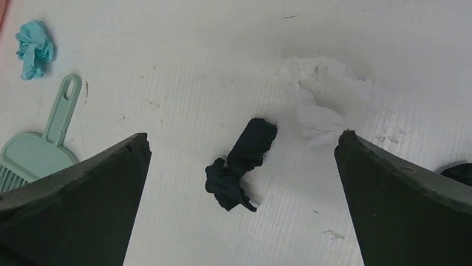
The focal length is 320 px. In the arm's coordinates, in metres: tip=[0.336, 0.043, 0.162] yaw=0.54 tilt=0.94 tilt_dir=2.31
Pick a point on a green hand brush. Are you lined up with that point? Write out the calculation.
Green hand brush: at (36, 156)
Going straight down, the gripper lands at: (284, 122)
Error right in the image ≈ -0.286 m
Error up in the image ≈ -0.041 m
Image right, in the arm's axes = (cos(yaw), sin(yaw)) = (cos(0.54), sin(0.54)) = (0.858, 0.514)
Image up, in the arm's axes = (-sin(yaw), cos(yaw)) = (-0.514, 0.858)
Move = error right × image right + error up × image up = -0.286 × (0.858, 0.514) + (-0.041) × (-0.514, 0.858) = (-0.224, -0.182) m
Target = tip + move = (0.336, 0.043) + (-0.224, -0.182) = (0.112, -0.139) m
Distance to move = √((-0.224)² + (-0.182)²) = 0.289 m
Lined up (within 0.02 m)? 0.289 ≥ 0.02, so no
